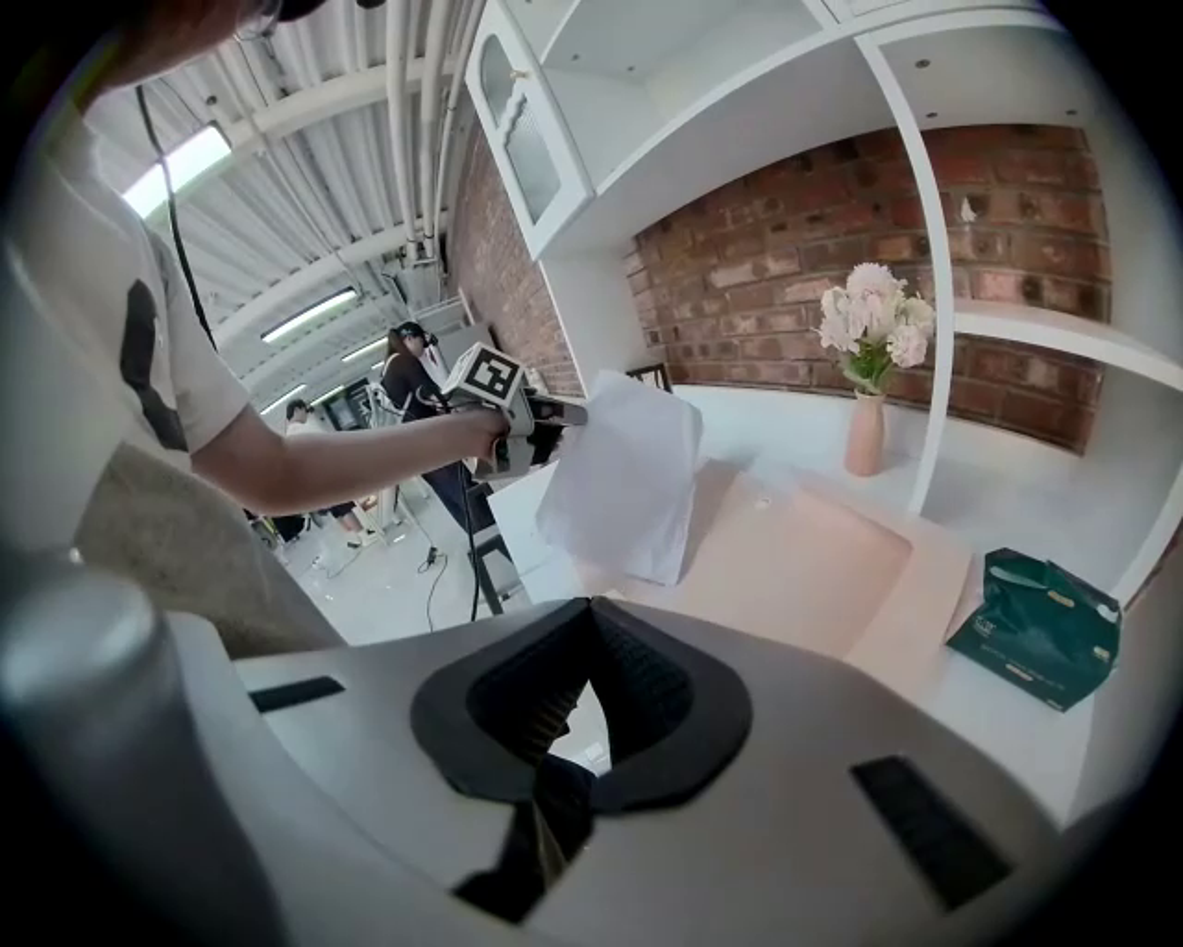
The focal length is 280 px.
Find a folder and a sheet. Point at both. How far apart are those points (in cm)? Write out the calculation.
Folder: at (814, 566), depth ≈ 25.7 cm
Sheet: at (620, 483), depth ≈ 38.8 cm
Offset in the image plane ≈ 22.8 cm
Depth offset = 38.8 - 25.7 = 13.1 cm
Straight-line distance = √(offset in the image plane² + depth offset²) = √(22.8² + 13.1²) = 26.3 cm
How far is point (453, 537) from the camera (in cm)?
208.3
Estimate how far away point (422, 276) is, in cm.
283.5
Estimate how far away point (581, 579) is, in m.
0.372
